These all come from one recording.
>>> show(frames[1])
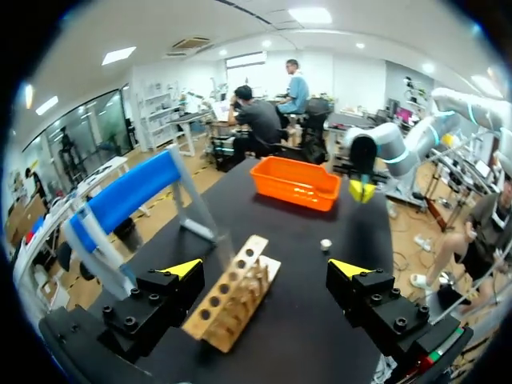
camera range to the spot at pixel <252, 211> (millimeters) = 550
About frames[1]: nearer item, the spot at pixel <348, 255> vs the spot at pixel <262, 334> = spot at pixel <262, 334>
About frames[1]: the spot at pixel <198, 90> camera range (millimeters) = 4308
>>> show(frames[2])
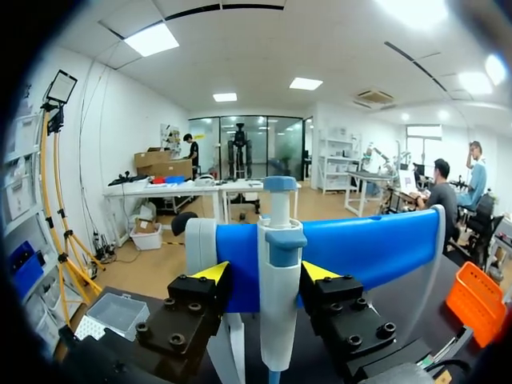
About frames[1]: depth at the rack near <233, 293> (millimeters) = 255
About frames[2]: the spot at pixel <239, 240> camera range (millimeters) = 109
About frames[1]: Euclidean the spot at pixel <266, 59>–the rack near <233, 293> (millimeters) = 5934
